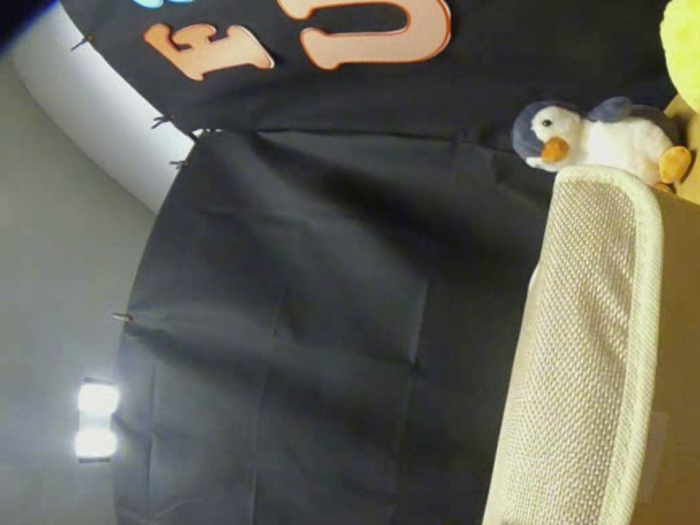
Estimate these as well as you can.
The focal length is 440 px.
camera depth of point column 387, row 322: 40.1 in
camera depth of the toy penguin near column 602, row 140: 16.8 in
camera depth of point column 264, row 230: 47.4 in
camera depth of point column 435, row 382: 37.1 in
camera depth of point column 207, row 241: 49.7 in
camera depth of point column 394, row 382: 38.4 in
